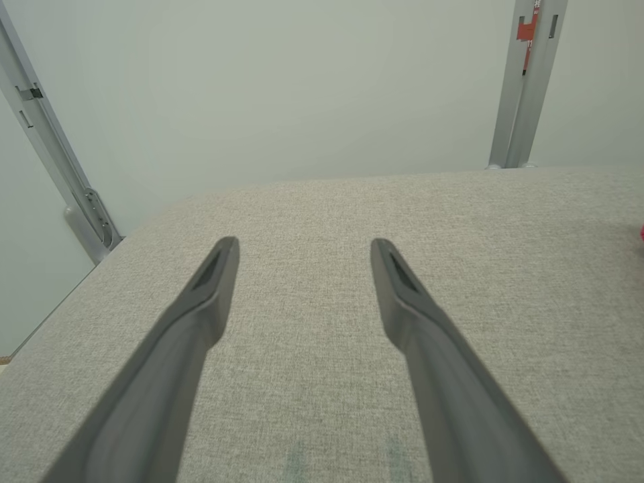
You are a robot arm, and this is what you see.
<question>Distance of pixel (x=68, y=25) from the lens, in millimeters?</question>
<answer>581</answer>
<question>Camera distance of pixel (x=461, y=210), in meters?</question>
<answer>0.317</answer>
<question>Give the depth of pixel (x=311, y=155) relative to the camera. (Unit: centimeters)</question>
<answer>71.3</answer>
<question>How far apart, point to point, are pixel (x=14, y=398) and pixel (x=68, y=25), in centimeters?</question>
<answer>71.9</answer>
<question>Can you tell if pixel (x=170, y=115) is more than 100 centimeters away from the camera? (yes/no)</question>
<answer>No</answer>
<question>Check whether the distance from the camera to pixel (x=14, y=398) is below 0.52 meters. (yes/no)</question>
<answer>Yes</answer>
